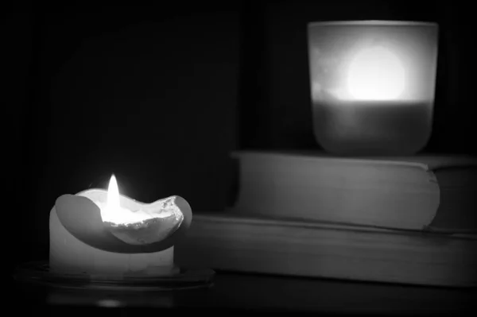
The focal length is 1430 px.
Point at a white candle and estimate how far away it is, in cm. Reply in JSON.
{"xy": [116, 235], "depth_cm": 78.9}
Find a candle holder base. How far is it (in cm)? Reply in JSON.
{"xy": [112, 283], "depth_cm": 78.8}
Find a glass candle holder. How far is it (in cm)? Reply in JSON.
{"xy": [373, 86], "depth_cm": 89.1}
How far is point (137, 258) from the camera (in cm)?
80.4
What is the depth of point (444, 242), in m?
0.832
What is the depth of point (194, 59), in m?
0.992
